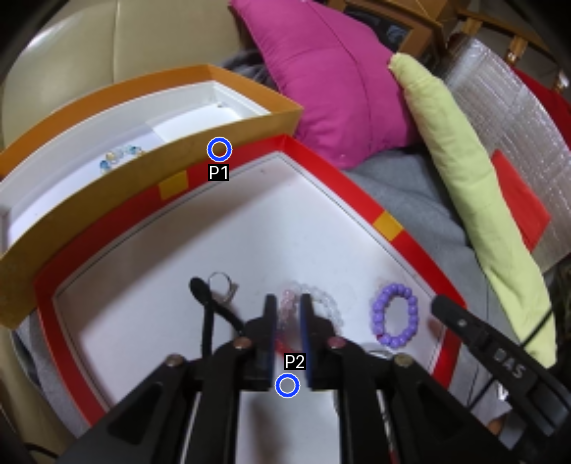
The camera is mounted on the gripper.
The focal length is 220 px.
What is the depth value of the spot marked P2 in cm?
11.4

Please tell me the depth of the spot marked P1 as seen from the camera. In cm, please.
16.1

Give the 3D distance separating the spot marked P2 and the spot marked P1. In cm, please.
18.0

